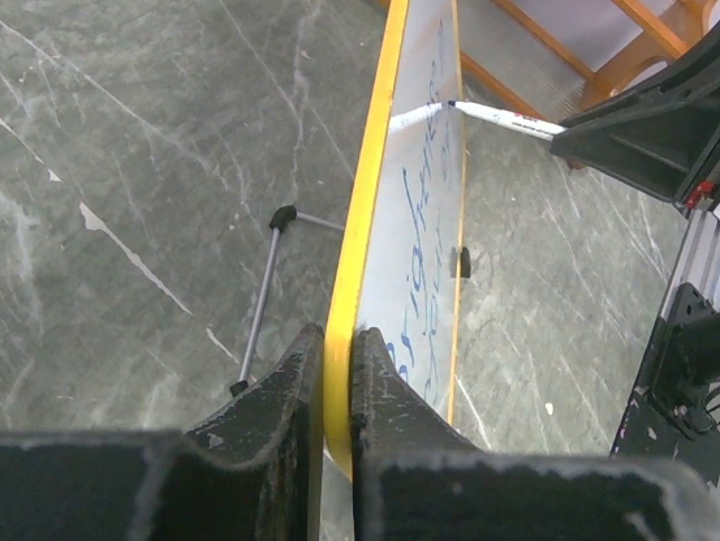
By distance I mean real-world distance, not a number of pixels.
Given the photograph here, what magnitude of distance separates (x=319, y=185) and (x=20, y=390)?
256 mm

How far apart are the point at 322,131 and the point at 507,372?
0.260 meters

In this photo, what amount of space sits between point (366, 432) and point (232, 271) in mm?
323

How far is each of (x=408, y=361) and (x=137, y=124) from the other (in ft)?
0.964

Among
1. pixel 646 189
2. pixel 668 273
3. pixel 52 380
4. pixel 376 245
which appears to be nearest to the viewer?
pixel 376 245

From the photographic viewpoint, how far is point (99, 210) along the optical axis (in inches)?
14.22

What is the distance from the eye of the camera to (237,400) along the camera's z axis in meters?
0.093

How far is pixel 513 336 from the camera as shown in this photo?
49.5 cm

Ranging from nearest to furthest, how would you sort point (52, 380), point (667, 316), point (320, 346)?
point (320, 346) → point (52, 380) → point (667, 316)

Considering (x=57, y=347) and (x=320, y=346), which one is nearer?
(x=320, y=346)

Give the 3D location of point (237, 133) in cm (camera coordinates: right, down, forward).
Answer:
(-9.6, -10.7, 44.1)

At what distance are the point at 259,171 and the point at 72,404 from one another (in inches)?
8.39

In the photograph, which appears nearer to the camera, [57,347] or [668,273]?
[57,347]

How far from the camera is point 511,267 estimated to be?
1.746ft

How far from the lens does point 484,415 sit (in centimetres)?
44.4

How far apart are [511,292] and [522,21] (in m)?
0.386

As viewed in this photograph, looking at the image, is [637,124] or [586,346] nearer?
[637,124]

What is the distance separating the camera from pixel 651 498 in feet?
0.106

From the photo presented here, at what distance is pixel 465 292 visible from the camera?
1.603ft

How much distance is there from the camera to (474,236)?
1.717 feet

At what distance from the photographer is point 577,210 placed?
2.053 feet

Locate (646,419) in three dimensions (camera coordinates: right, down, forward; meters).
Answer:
(0.276, 0.143, 0.533)

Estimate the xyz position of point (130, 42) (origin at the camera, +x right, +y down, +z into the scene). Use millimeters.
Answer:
(-174, -174, 428)
